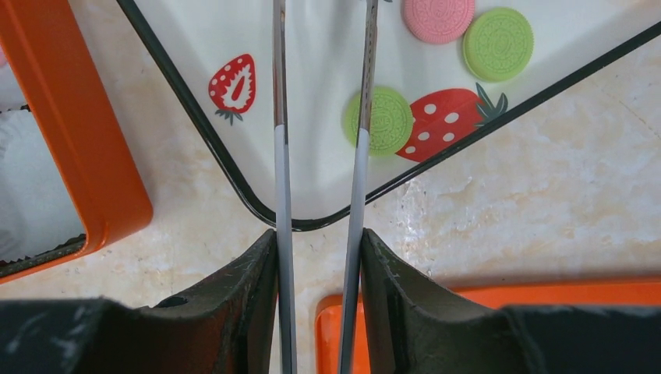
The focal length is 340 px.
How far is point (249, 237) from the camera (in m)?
0.237
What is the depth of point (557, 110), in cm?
22.8
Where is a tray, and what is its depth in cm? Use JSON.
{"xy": [203, 34], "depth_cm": 21.4}
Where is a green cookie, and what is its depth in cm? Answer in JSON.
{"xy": [499, 39], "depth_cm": 21.0}
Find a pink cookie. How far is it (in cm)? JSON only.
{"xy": [436, 19], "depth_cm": 21.2}
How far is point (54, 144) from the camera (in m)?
0.169
